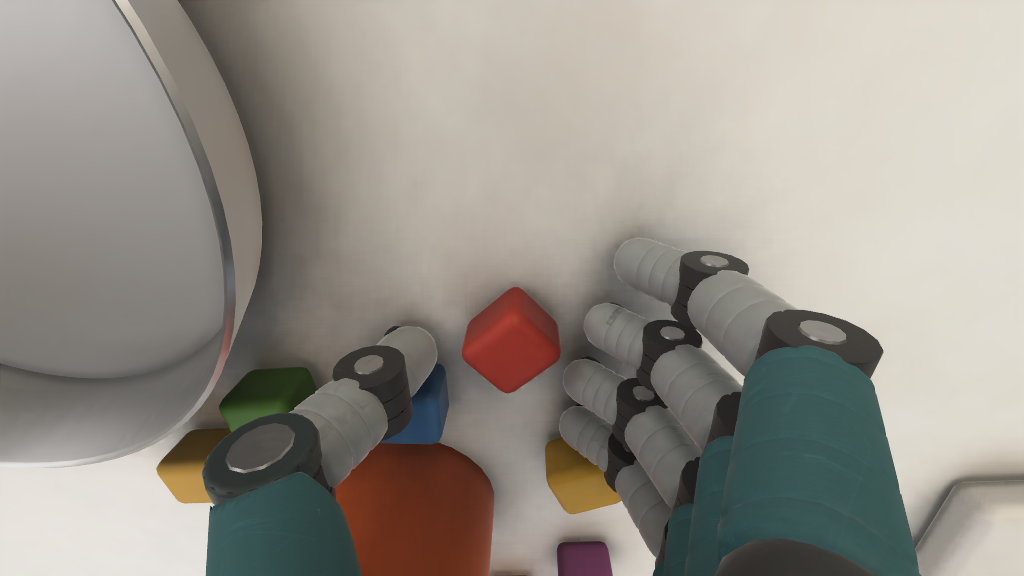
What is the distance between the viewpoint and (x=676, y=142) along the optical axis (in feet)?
0.378

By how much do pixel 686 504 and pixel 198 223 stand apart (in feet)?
0.524

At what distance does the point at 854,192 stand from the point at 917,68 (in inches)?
1.29

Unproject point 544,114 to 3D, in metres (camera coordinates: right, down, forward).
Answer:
(0.009, -0.049, 0.113)

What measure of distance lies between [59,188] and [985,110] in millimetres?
266

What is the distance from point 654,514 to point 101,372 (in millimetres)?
207

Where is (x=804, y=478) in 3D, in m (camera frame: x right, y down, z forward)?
(0.034, 0.022, 0.046)

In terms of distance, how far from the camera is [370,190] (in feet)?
0.409

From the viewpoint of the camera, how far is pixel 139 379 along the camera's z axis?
15.4 centimetres

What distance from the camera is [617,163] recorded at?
0.119m

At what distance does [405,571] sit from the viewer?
0.130m

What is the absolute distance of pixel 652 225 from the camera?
12.7 centimetres

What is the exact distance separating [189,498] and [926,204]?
28.2 cm

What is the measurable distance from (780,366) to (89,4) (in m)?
0.174

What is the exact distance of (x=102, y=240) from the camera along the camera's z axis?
0.130m

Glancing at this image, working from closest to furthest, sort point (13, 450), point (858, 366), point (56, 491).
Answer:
point (858, 366) → point (13, 450) → point (56, 491)

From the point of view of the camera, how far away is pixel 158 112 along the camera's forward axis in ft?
0.365

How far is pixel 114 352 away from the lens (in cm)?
15.1

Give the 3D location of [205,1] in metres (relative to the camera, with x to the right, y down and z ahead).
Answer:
(-0.078, -0.073, 0.103)

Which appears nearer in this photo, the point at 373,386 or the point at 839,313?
the point at 373,386

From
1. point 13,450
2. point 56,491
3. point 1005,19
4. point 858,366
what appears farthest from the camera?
point 56,491

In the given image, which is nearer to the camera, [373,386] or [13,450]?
[373,386]
